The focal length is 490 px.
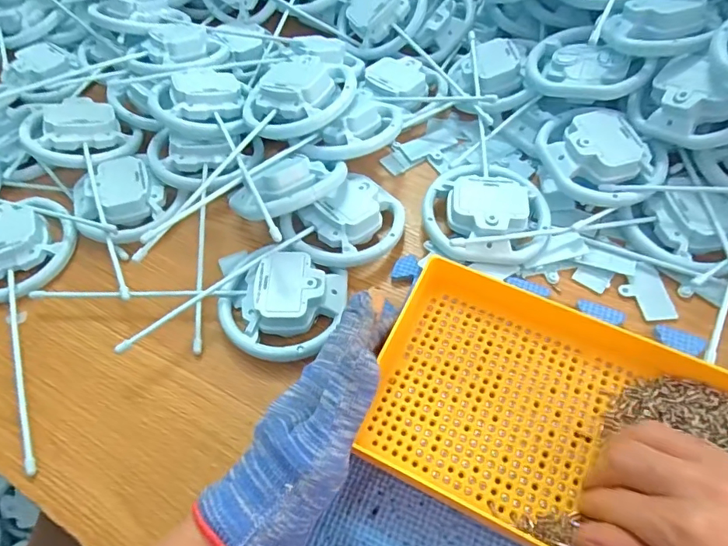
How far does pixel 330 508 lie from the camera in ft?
1.004

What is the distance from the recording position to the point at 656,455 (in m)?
0.242

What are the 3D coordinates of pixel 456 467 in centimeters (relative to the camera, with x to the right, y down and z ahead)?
(5.8, 12.1, 30.8)

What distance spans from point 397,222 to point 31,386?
0.313 meters

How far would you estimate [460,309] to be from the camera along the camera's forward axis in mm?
366

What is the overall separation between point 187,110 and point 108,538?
0.352 metres

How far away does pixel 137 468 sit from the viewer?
0.335 metres

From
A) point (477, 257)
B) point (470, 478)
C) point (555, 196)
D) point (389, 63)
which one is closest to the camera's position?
point (470, 478)

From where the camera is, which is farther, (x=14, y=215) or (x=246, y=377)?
(x=14, y=215)

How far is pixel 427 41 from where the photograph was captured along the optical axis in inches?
21.60

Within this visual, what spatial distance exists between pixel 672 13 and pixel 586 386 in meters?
0.318

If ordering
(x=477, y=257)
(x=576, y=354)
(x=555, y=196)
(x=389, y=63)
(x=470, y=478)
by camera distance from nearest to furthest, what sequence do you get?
(x=470, y=478)
(x=576, y=354)
(x=477, y=257)
(x=555, y=196)
(x=389, y=63)

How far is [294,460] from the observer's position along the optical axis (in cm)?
23.8

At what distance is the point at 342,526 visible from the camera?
30.2 cm

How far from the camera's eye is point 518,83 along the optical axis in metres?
0.481

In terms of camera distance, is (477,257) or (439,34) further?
(439,34)

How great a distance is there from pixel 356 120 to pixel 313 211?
0.304 feet

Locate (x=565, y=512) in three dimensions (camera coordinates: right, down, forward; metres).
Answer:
(0.119, 0.141, 0.292)

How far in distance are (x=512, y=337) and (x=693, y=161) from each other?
23.3 centimetres

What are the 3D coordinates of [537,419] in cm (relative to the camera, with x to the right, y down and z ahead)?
(11.4, 9.6, 32.3)

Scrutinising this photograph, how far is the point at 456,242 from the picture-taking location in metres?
0.388

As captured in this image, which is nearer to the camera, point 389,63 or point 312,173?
point 312,173

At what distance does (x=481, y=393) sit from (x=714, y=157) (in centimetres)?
28.7
